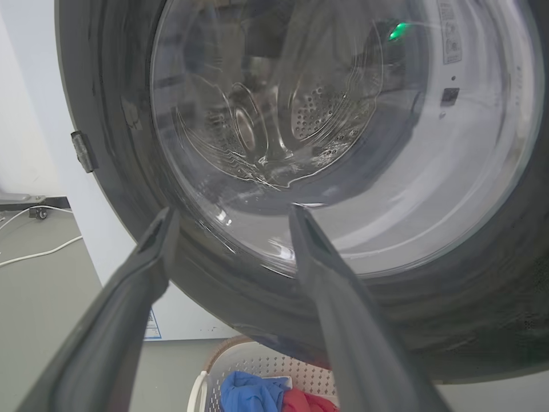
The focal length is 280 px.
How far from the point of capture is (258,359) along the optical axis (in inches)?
18.04

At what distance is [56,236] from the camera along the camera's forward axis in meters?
0.866

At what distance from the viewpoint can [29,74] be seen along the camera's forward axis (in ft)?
0.875

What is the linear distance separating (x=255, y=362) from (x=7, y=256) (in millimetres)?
884

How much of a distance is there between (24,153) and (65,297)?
58.5 centimetres

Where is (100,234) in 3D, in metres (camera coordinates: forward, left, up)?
(0.393, 0.260, -0.044)

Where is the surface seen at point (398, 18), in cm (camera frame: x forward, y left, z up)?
(32.2, -14.1, 21.3)

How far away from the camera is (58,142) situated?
30.9cm

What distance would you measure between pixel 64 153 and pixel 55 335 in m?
0.508

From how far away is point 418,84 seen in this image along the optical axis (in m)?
0.344

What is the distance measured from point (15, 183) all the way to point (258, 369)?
3.649 ft

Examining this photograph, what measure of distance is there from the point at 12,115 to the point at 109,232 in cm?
82.0

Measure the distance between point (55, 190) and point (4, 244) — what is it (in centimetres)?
24.9

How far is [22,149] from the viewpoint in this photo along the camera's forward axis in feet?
2.836

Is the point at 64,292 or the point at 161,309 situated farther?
the point at 64,292

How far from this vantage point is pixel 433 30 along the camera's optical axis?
31.9 cm

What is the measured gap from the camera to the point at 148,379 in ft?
1.686

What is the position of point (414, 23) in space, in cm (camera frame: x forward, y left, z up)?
(32.0, -15.7, 20.5)

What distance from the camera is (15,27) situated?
0.795ft
